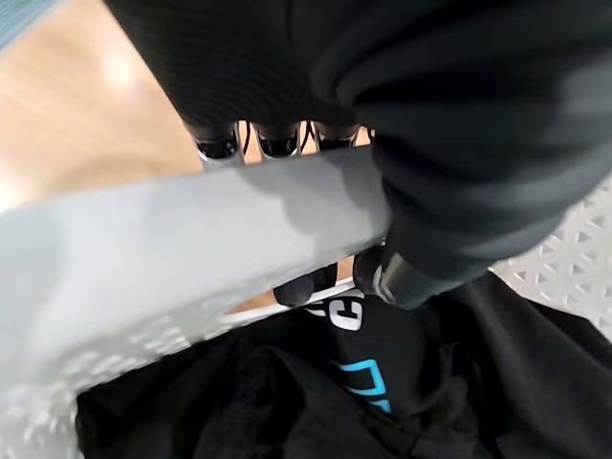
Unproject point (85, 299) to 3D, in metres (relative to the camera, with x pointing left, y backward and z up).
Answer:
(0.051, -0.067, -0.012)

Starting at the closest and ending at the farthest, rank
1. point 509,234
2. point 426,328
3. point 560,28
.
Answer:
1. point 560,28
2. point 509,234
3. point 426,328

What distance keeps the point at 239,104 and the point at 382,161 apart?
36mm

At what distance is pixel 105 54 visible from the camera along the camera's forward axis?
176 mm

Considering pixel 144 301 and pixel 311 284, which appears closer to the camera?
pixel 144 301

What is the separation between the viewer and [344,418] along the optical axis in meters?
0.145

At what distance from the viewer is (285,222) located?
7.7 centimetres

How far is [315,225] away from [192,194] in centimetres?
3.1

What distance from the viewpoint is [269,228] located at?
0.076m

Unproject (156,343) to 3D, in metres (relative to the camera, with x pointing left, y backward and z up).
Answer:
(0.050, -0.097, -0.031)

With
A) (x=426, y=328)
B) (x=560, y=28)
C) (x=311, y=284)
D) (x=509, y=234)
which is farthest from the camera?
(x=426, y=328)

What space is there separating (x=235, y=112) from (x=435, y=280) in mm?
67

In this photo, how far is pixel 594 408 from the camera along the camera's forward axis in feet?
0.462

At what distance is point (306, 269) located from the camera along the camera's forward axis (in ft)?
0.295

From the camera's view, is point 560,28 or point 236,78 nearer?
point 560,28

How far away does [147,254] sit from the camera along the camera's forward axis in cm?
7.0

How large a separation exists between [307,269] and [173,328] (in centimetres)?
4.3

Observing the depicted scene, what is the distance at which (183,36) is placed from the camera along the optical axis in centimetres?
4.9

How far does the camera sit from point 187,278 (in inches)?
2.86

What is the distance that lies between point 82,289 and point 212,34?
5.9cm

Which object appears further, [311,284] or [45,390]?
[311,284]

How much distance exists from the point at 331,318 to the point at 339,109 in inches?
4.30

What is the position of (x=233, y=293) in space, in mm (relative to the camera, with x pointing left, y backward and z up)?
(21, -81, -12)
